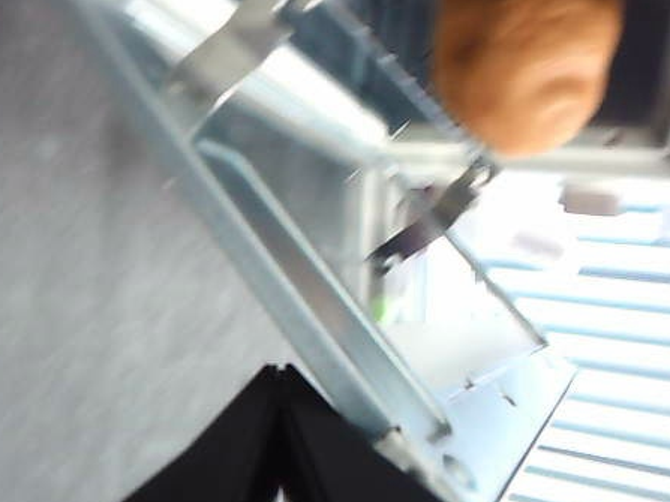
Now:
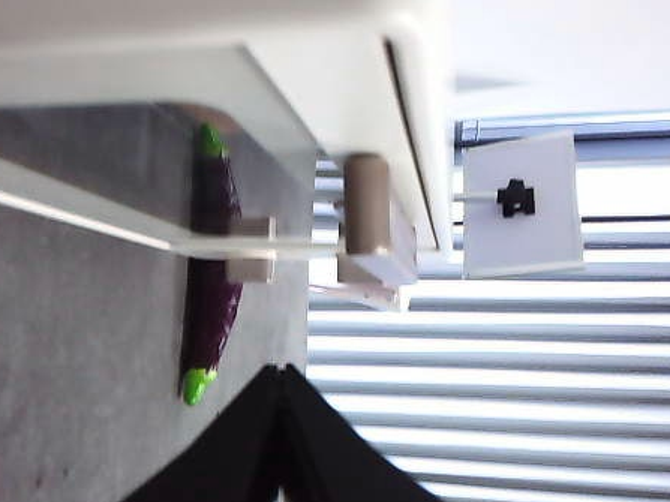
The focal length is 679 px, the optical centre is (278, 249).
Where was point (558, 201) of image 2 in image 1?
out of view
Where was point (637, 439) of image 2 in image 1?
out of view
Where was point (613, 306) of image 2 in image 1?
out of view
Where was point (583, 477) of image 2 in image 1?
out of view
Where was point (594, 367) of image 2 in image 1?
out of view
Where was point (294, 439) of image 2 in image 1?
on the gripper
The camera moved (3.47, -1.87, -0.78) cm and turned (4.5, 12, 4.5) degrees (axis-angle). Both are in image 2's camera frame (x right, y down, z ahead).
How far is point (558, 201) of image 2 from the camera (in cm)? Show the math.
Match in image 1: out of view, so can't triangulate
Estimated depth ≈ 128.5 cm
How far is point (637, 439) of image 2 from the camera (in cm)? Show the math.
Match in image 1: out of view, so can't triangulate
Estimated depth ≈ 169.6 cm
